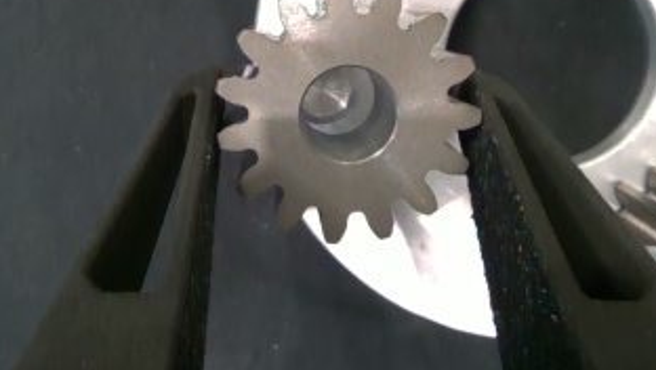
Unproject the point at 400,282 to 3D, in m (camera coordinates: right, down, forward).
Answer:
(0.017, 0.023, 0.172)

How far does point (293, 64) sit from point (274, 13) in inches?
2.22

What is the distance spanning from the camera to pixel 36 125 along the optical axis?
0.17 metres

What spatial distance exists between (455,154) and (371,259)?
2.52 inches

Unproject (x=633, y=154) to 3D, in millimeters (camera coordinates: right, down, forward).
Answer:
(73, -8, 169)

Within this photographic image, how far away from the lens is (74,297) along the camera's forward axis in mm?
75

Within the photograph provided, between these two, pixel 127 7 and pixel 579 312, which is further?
pixel 127 7

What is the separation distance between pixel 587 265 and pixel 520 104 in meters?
0.03

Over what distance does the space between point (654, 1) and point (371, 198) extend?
0.10m

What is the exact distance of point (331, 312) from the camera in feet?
0.60

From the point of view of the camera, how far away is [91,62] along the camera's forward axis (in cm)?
16.3

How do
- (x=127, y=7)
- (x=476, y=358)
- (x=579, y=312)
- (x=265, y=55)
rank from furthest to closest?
1. (x=476, y=358)
2. (x=127, y=7)
3. (x=265, y=55)
4. (x=579, y=312)

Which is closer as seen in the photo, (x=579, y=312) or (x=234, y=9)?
(x=579, y=312)

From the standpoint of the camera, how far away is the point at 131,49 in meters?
0.16

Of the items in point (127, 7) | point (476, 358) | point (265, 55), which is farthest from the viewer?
point (476, 358)

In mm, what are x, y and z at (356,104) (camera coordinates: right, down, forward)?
(5, -14, 118)

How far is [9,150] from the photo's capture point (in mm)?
168

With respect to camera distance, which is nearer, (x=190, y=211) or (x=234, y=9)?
(x=190, y=211)

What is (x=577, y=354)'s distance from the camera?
7.6 centimetres

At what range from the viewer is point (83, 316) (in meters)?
0.07

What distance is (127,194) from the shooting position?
8.9cm

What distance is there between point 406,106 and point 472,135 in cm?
1.5

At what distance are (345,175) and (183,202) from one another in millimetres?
30
